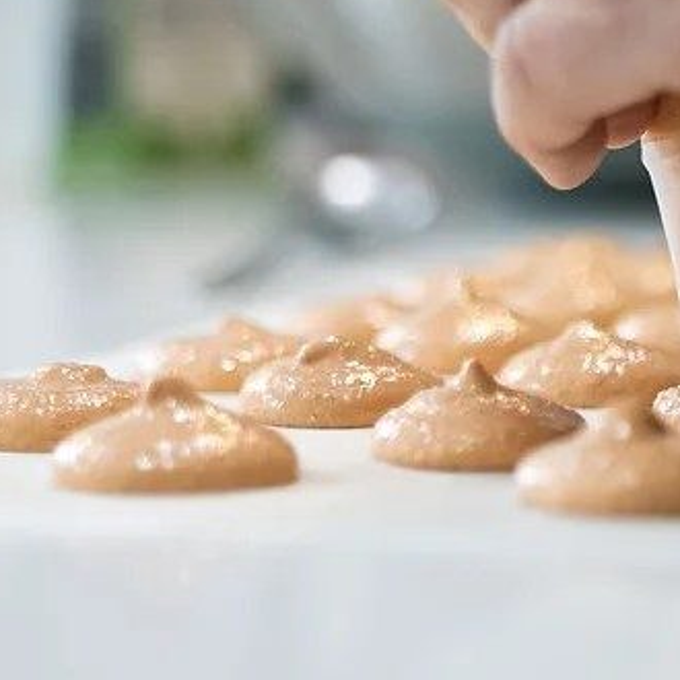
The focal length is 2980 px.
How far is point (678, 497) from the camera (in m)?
0.440
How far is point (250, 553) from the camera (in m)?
0.418
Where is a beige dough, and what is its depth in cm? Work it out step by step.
Location: (174, 448)
Endpoints: (52, 454), (291, 448)
Size in pixels = √((291 - 52)² + (454 - 448)²) = 239 px
Real size ≈ 3.7 cm
Distance = focal length · real size / size in pixels = 2980 · 3.7 / 239 = 46.1 cm
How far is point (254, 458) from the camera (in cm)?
46.1
